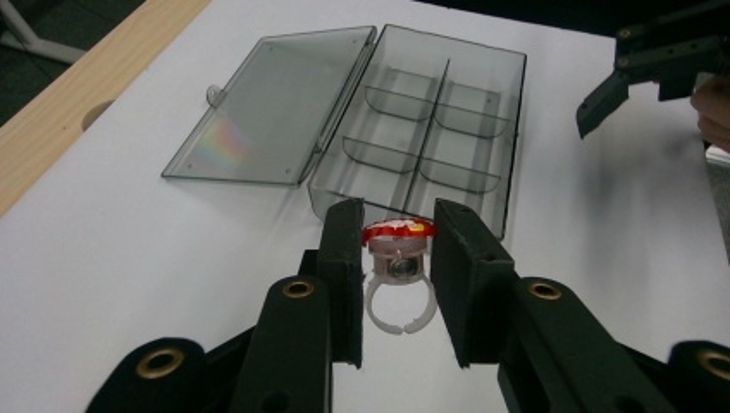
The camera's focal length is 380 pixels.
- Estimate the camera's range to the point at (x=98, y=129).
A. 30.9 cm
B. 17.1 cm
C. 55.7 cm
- A
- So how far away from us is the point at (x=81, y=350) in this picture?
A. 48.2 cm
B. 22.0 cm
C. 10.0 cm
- B
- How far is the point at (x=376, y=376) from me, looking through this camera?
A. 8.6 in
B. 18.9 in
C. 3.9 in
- A
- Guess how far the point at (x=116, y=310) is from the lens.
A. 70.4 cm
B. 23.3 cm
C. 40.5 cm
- B
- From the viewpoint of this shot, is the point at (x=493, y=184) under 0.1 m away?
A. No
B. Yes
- A
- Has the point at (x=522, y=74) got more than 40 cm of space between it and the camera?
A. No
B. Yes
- A
